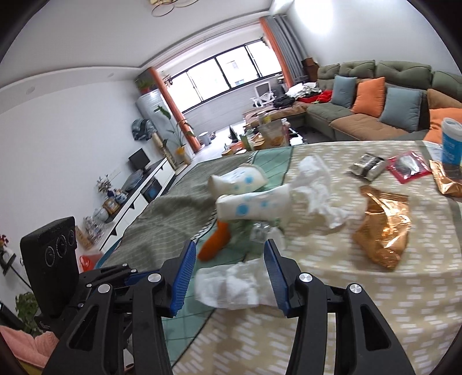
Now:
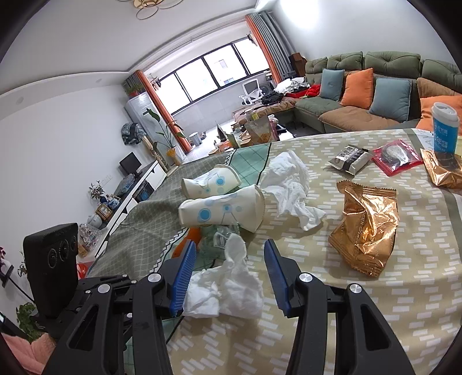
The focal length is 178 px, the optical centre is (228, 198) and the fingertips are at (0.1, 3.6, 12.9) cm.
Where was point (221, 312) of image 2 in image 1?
[260, 302]
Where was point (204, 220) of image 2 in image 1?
[242, 215]
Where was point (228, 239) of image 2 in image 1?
[268, 233]
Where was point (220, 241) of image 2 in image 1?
[258, 235]
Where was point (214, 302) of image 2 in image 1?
[254, 292]
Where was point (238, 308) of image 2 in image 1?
[273, 298]
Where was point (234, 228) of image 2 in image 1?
[272, 224]
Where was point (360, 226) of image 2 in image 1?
[381, 224]
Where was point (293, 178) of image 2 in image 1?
[319, 180]
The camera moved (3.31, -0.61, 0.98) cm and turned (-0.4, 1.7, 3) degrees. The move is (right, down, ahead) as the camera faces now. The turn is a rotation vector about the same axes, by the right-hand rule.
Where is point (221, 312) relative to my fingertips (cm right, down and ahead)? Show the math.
Same point in image 1: (260, 302)
Lens distortion: too large to triangulate
Depth by eye ≈ 12.8 cm
Right of the camera ≈ -0.5 cm
Down from the camera ≈ 9.6 cm
From the fingertips = (right, down, depth) - fingertips = (-0.5, 9.6, 12.8) - (0.1, 3.6, 12.9) = (-0.6, 6.0, -0.1) cm
If I closed now, would that point be between the fingertips? no
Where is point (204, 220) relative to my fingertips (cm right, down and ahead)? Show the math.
Same point in image 1: (242, 215)
Lens distortion: small
Without the rotation = (242, 215) rotated by (0.4, -1.7, -3) degrees = (238, 213)
Shift in x = 238 - 204 = 34 px
Pixels from centre = 238 - 228 = 10 px
Depth = (focal length × move right - pixels from centre × move ahead) / shift = (178 × 3.31 - 10 × 0.98) / 34 = (589.18 - 9.8) / 34 = 579.38 / 34 = 17.0 cm
Right of the camera = (x - centre x) × depth / focal length = (204 - 228) × 17.0 / 178 = -2.3 cm
Down from the camera = (y - centre y) × depth / focal length = (220 - 198) × 17.0 / 178 = 2.1 cm
From the fingertips = (right, down, depth) - fingertips = (-2.3, 2.1, 17.0) - (0.1, 3.6, 12.9) = (-2.4, -1.5, 4.1) cm
If I closed now, would that point be between the fingertips? no
